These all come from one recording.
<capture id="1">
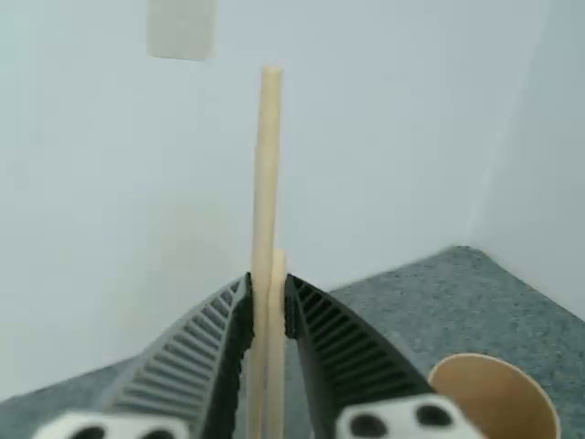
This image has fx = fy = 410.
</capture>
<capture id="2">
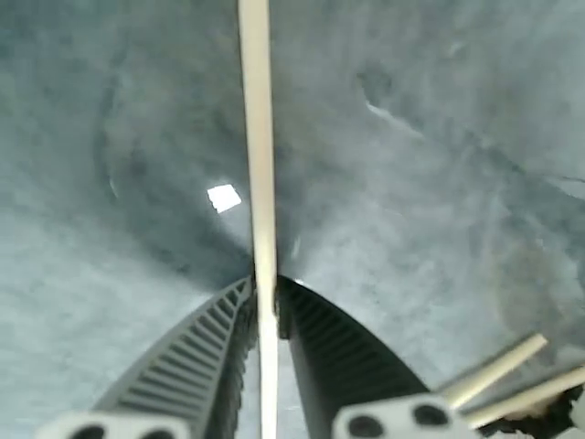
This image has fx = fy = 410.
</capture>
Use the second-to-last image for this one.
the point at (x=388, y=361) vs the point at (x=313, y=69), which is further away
The point at (x=313, y=69)
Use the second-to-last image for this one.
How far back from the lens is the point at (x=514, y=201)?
68.1 cm
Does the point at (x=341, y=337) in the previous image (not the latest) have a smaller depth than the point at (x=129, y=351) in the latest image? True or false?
True
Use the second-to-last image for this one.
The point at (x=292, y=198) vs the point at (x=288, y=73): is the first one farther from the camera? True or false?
True
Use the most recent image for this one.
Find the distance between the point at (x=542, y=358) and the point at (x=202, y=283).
14.9 cm
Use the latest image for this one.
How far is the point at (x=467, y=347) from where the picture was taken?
15.7 cm
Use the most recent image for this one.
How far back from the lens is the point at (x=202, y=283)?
11.2 cm
